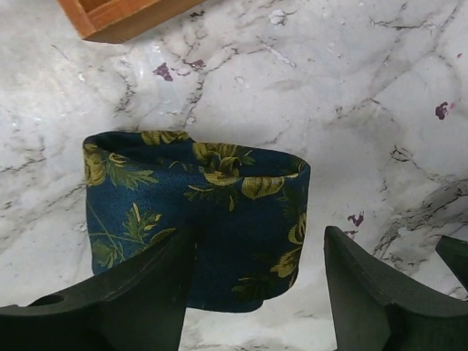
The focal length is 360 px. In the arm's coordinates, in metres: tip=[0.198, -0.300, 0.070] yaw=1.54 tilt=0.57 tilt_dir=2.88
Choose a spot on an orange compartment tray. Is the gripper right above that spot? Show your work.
Orange compartment tray: pixel (135, 1)
Spot straight below the gripper: (258, 233)
Offset right in the image ≈ -0.041 m
Offset up in the image ≈ 0.087 m
Image right, in the arm's axes = (cos(yaw), sin(yaw)) = (cos(1.54), sin(1.54)) = (0.031, 1.000)
Image up, in the arm's axes = (-sin(yaw), cos(yaw)) = (-1.000, 0.031)
Move = offset right * image right + offset up * image up = -0.041 * (0.031, 1.000) + 0.087 * (-1.000, 0.031) = (-0.088, -0.038) m
Goal = tip + move = (0.198, -0.300) + (-0.088, -0.038) = (0.110, -0.338) m
Length of the move = sqrt((-0.088)^2 + (-0.038)^2) = 0.096 m
Lined up (within 0.02 m)? 0.096 >= 0.02, so no
